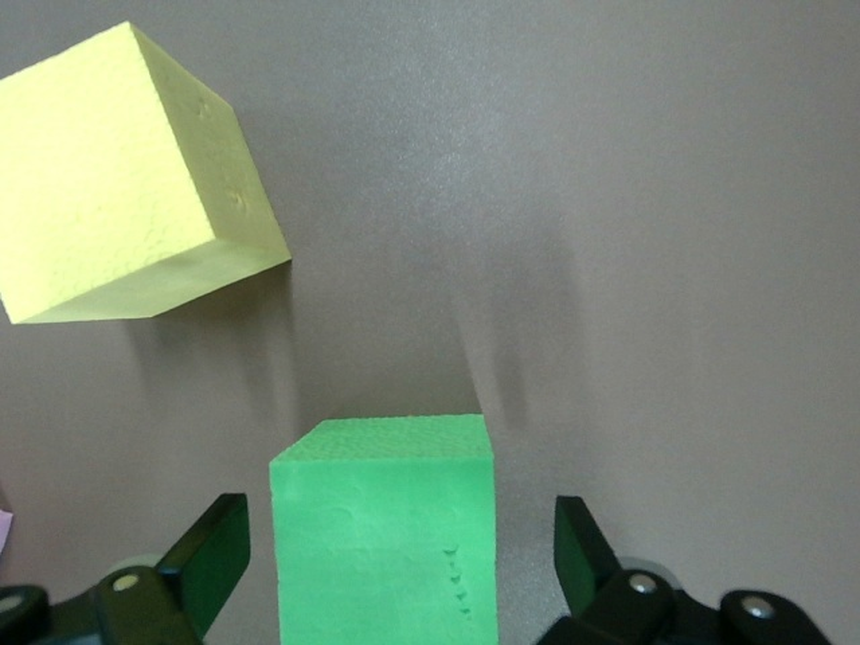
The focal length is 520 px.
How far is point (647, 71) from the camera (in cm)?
18.6
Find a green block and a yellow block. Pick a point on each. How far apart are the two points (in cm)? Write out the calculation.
Green block: pixel (383, 503), depth ≈ 13.6 cm
Yellow block: pixel (136, 211), depth ≈ 13.3 cm
Difference across the image ≈ 9.9 cm
Depth difference = 13.6 − 13.3 = 0.3 cm
Straight-line distance = √(difference across the image² + depth difference²) = √(9.9² + 0.3²) = 9.9 cm
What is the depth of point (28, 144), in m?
0.133
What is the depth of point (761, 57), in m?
0.184
